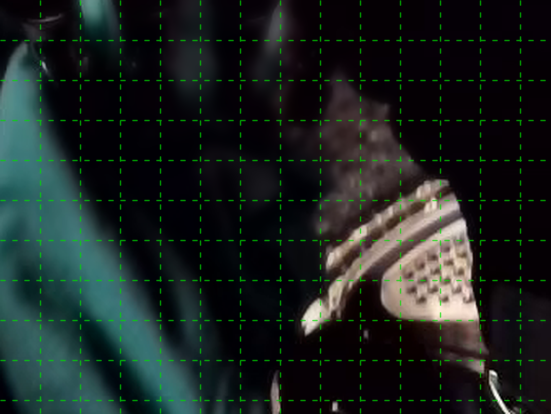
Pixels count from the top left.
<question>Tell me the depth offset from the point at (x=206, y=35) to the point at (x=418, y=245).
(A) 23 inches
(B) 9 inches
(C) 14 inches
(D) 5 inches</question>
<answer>(C) 14 inches</answer>
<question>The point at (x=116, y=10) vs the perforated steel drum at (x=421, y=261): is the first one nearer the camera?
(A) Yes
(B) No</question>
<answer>(A) Yes</answer>
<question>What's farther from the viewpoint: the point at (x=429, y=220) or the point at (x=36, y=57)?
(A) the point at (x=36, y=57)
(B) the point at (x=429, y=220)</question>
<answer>(B) the point at (x=429, y=220)</answer>
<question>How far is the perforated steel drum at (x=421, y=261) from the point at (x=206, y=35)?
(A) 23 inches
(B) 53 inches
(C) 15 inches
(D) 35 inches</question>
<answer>(C) 15 inches</answer>
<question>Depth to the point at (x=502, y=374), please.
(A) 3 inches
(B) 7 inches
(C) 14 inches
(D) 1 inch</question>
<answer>(B) 7 inches</answer>
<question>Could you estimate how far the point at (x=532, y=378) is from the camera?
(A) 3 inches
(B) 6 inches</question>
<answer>(B) 6 inches</answer>
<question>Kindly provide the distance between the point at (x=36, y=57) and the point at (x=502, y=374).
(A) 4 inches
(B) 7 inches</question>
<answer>(B) 7 inches</answer>
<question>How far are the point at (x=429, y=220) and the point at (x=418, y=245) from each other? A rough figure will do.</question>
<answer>1 inch.</answer>
